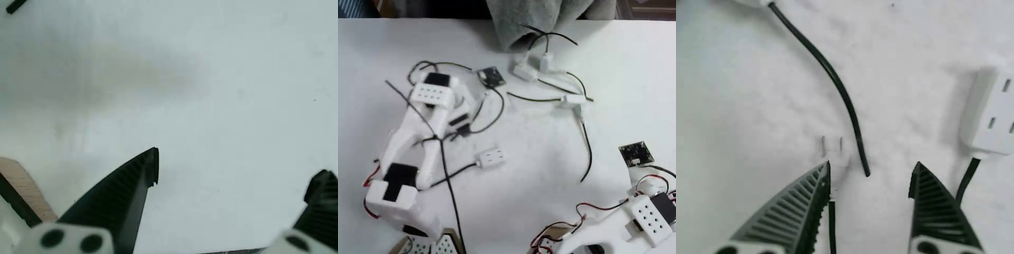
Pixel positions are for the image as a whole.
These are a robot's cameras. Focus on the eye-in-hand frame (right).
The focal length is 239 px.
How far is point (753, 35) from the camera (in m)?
0.144
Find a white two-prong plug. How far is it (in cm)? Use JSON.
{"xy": [832, 149], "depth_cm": 17.3}
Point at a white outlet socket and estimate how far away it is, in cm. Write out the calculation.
Pixel: (993, 116)
Endpoints: (986, 69), (986, 152)
Size in the image = 152 - 69 = 83 px
True size ≈ 5.4 cm
Distance from the camera = focal length * true size / size in the image = 239 * 5.4 / 83 = 15.5 cm
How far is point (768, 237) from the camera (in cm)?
8.2
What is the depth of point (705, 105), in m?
0.164
